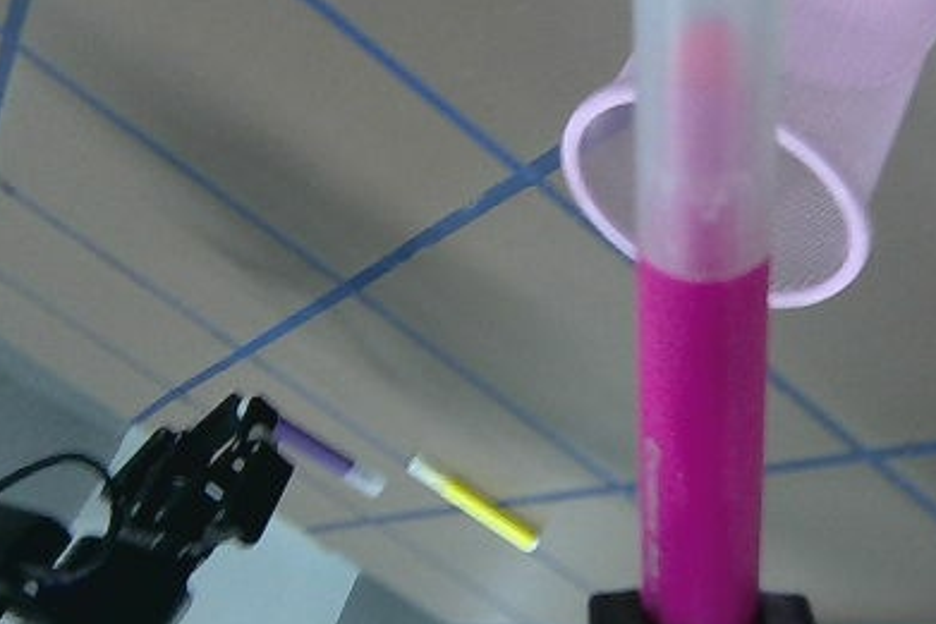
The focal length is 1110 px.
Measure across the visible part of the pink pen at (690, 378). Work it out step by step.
Actual size ≈ 1.5 cm
Edges: (640, 378), (764, 378)
Size in the image = 764 - 640 = 124 px
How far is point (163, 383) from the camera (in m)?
1.089
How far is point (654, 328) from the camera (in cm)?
13.2
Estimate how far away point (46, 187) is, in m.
0.801
